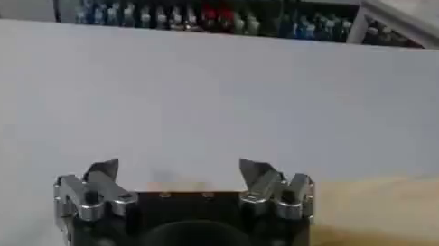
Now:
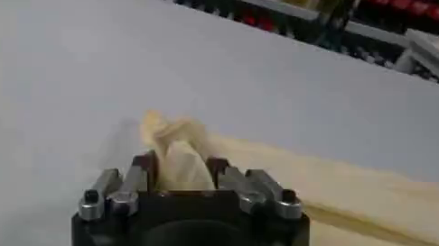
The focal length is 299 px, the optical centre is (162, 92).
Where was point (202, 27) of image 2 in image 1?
[177, 57]
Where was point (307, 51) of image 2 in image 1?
[281, 54]
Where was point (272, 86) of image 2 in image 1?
[262, 109]
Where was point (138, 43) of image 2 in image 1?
[122, 99]
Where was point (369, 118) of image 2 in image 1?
[357, 117]
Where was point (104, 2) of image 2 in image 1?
[73, 56]
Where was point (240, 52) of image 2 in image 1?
[221, 77]
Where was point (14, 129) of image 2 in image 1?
out of view
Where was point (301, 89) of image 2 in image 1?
[288, 104]
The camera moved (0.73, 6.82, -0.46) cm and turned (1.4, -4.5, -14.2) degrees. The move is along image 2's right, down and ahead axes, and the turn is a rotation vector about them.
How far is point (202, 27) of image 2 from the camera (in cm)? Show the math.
In image 1: (177, 57)
Lens distortion: small
Corrected for the turn = (177, 57) rotated by (-1.4, 4.5, 14.2) degrees = (208, 72)
Parallax in y = 72 - 27 = 45 px
Pixels from centre = 72 - 92 = -20 px
Depth = (focal length · move down - pixels from centre · move ahead) / parallax = (299 · 6.82 - (-20) · (-0.46)) / 45 = (2039.18 - 9.2) / 45 = 2029.98 / 45 = 45.1 cm
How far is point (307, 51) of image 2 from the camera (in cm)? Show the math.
In image 1: (281, 54)
Lens distortion: small
Corrected for the turn = (281, 54) rotated by (-1.4, 4.5, 14.2) degrees = (314, 94)
Parallax in y = 94 - 51 = 43 px
Pixels from centre = 94 - 92 = 2 px
Depth = (focal length · move down - pixels from centre · move ahead) / parallax = (299 · 6.82 - 2 · (-0.46)) / 43 = (2039.18 - (-0.92)) / 43 = 2040.1 / 43 = 47.4 cm
